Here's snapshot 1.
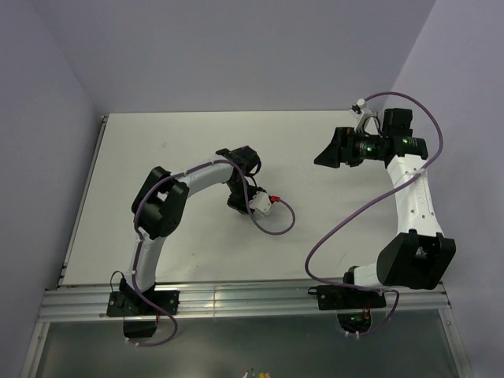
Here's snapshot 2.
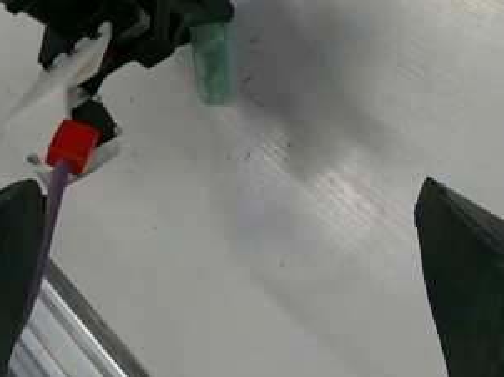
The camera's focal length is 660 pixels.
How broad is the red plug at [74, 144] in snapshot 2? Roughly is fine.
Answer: 2 cm
